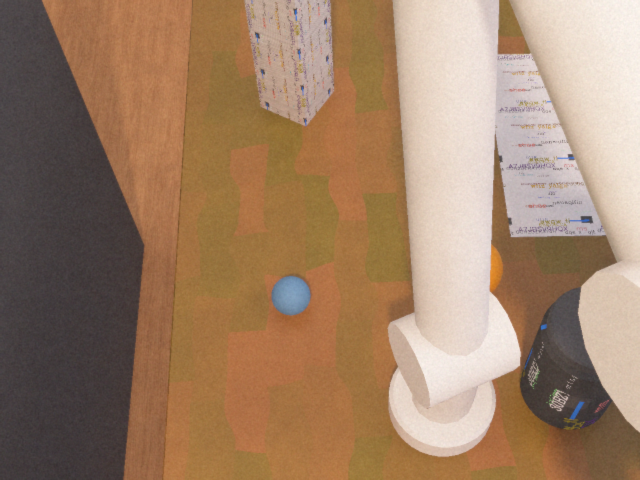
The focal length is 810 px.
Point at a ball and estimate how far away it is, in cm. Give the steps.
Pixel: (290, 295)
Opposite edges: (271, 295), (309, 295)
Span in the image = 309 - 271 = 38 px
Actual span ≈ 4.1 cm
Distance = focal length * actual span / span in the image = 810 * 4.1 / 38 = 87.4 cm
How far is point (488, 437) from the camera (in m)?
0.81
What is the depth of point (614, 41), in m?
0.31
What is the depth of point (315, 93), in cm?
102.4
